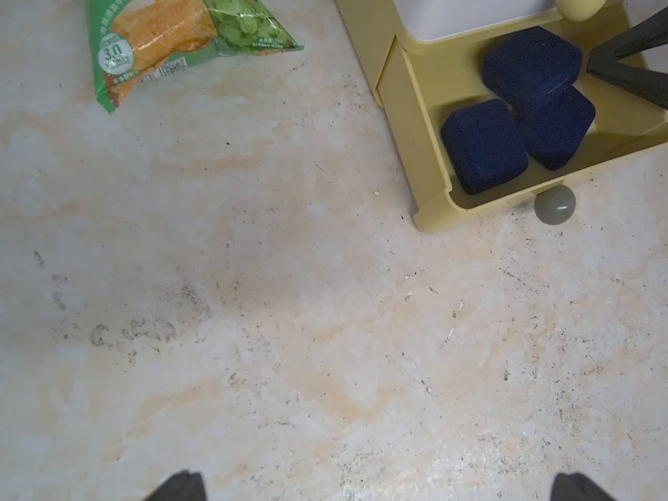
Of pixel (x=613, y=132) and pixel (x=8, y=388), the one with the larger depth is pixel (x=613, y=132).
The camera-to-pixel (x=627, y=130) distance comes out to 0.286 m.
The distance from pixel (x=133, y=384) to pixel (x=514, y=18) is 0.317 m.
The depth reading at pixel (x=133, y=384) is 0.240 m.
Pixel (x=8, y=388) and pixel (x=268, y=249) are 0.166 m apart.
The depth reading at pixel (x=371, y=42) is 0.267 m.
